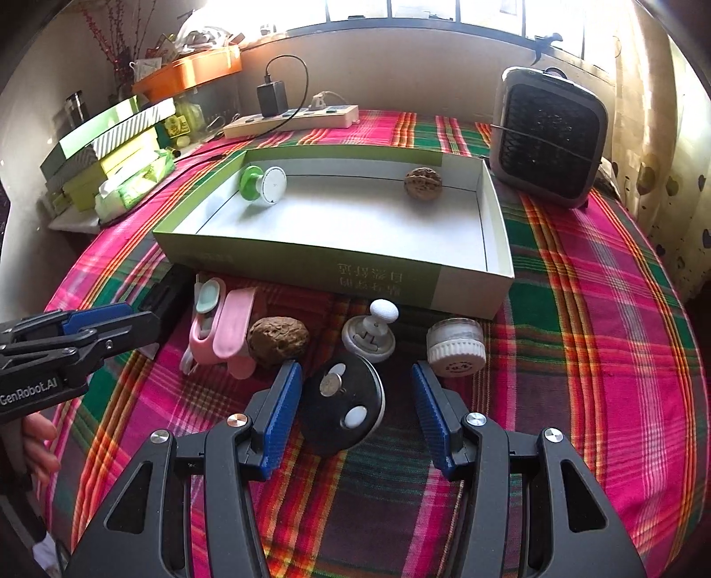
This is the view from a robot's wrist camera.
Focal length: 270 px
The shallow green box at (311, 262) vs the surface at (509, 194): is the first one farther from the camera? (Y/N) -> N
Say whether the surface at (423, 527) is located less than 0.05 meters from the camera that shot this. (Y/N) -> N
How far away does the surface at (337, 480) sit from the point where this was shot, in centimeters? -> ~9.7 centimeters
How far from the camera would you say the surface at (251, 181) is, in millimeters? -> ~215 millimeters
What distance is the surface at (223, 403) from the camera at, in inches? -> ~4.8 inches
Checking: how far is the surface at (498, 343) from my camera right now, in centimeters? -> ~13.1 centimeters
